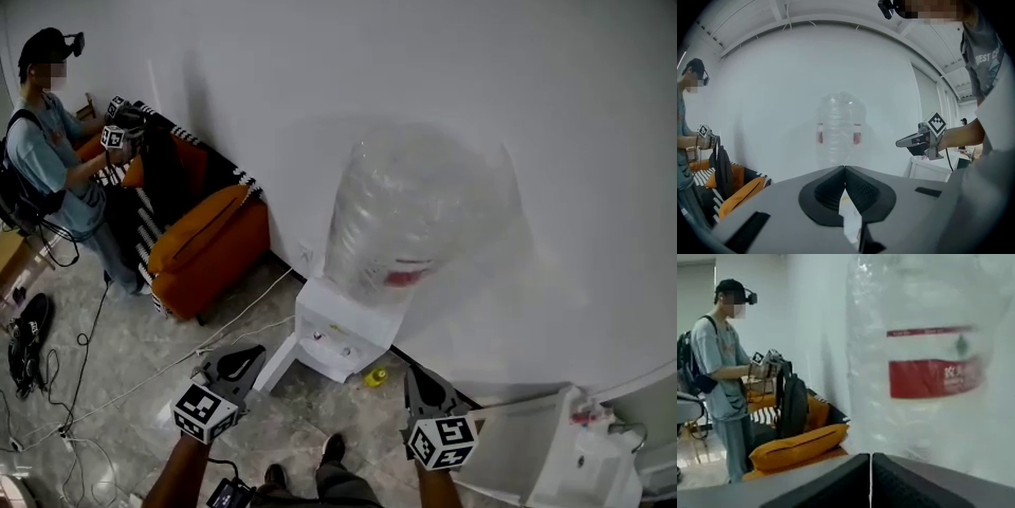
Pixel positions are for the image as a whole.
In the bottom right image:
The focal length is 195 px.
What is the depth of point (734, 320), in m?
2.286
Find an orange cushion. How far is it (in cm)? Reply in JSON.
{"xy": [796, 447], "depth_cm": 86.4}
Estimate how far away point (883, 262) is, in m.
0.261
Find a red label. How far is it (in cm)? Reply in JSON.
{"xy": [935, 376], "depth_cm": 25.6}
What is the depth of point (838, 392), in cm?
133.1
